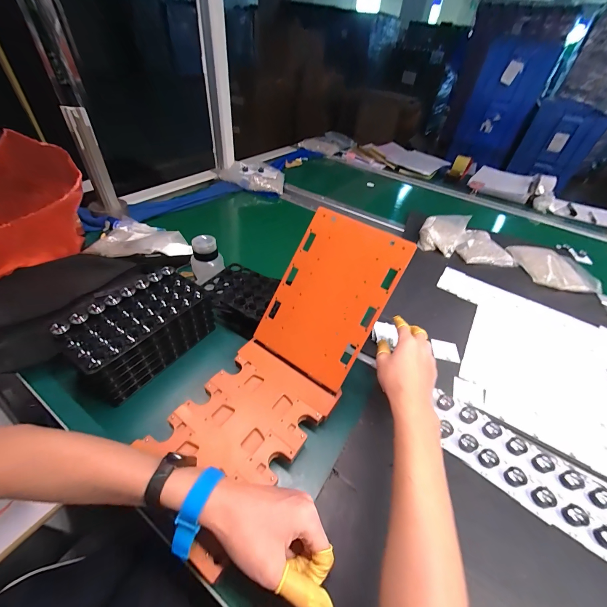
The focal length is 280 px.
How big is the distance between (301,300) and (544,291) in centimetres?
63.7

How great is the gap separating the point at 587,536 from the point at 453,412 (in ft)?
0.59

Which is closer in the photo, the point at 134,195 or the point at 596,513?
the point at 596,513

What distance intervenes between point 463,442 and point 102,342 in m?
0.51

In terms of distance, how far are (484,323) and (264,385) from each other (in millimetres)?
474

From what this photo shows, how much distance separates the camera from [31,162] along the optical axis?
50.0cm

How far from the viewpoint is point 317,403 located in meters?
0.40

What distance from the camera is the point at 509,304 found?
2.063 feet

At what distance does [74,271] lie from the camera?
0.54 meters

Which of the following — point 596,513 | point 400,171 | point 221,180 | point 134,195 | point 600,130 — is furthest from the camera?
point 600,130

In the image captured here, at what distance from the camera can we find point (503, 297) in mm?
640

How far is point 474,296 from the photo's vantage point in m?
0.63

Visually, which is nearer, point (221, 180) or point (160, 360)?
point (160, 360)

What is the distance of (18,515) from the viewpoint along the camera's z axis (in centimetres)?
46.9

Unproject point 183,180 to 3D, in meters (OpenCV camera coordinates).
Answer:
(-0.410, -0.420, 0.956)

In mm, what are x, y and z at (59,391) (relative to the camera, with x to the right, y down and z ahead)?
(-360, 130, 413)

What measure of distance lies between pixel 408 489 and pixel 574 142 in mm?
2493

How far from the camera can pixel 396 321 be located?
43.7 cm

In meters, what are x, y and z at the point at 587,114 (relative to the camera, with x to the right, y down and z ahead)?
(1.686, -1.124, 1.659)

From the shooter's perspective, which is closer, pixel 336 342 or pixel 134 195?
pixel 336 342

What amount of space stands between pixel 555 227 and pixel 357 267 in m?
1.08

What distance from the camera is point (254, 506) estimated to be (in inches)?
10.39

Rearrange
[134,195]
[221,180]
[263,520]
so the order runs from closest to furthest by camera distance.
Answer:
[263,520] → [134,195] → [221,180]
